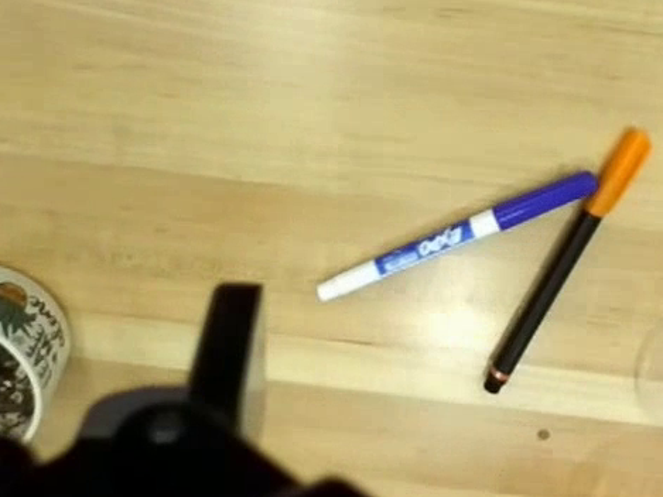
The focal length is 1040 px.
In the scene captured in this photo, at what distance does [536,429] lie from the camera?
0.52m

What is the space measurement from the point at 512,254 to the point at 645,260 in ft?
0.20

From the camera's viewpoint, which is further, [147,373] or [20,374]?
[147,373]

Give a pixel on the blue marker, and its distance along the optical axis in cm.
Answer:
[431, 247], 46.4 cm

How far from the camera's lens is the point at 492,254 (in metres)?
0.47

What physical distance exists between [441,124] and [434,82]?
0.02 m

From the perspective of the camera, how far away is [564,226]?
465 mm

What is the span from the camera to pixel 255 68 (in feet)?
1.45

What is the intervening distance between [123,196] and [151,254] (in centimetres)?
3.1

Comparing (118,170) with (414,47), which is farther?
(118,170)

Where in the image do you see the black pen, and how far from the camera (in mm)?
(559,277), 468 mm

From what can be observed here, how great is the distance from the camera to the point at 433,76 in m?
0.44

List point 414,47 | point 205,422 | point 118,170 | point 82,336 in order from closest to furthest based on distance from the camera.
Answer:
point 205,422, point 414,47, point 118,170, point 82,336

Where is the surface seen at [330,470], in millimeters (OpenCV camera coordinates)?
(-1, 114, 535)

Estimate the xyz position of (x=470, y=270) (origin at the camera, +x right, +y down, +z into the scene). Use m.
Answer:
(0.064, 0.010, 0.478)

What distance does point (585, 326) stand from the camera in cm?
48.7

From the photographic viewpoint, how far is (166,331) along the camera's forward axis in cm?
50.5

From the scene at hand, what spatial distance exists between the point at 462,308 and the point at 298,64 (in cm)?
13.9

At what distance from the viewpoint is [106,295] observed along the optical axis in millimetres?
498
